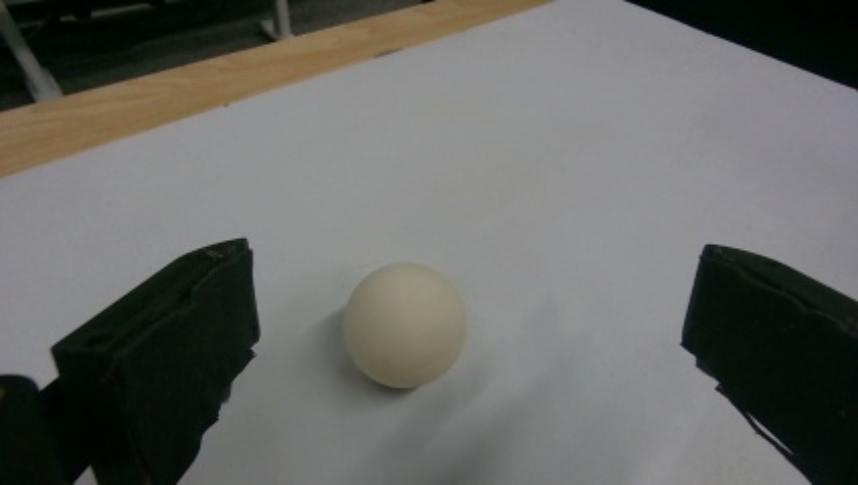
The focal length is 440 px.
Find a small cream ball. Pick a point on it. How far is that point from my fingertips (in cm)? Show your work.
Where the fingertips would meet: at (466, 272), depth ≈ 11.4 cm
Small cream ball: at (405, 326), depth ≈ 12.7 cm
Forward = object depth - fingertip depth = 12.7 - 11.4 = 1.3 cm
Right of the fingertips ≈ -1.6 cm
Down from the fingertips ≈ 1.6 cm
Distance = sqrt(forward^2 + right^2 + down^2) = sqrt(1.3^2 + (-1.6)^2 + 1.6^2) = 2.6 cm
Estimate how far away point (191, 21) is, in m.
1.717
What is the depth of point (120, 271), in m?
0.168
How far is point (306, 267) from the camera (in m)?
0.179
